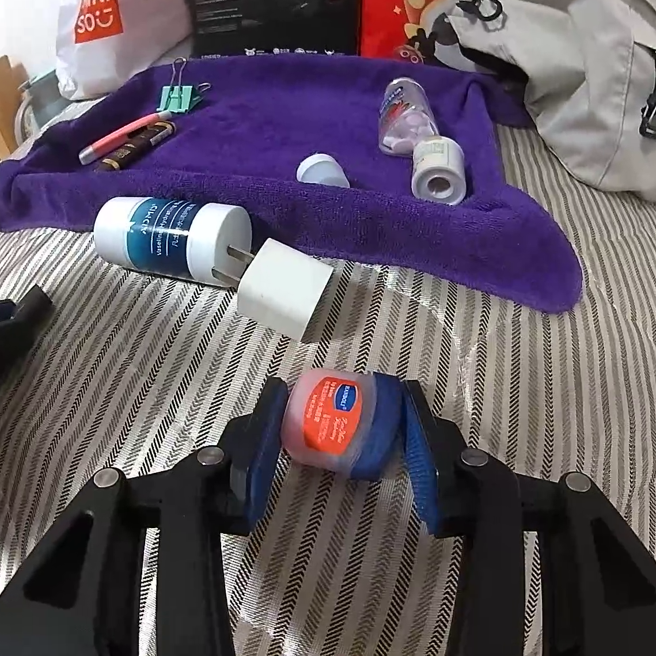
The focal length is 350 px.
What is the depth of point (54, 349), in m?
0.131
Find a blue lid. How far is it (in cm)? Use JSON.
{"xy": [380, 431], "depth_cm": 9.8}
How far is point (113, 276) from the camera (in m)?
0.158
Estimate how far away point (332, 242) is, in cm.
15.5
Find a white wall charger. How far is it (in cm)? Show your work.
Position in the image: (284, 291)
Opposite edges: (253, 319), (286, 246)
Apparent span = sqrt((286 - 253)**2 + (319 - 246)**2) = 80 px
Actual span ~ 3.0 cm
Depth = focal length * actual span / apparent span = 350 * 3.0 / 80 = 13.1 cm
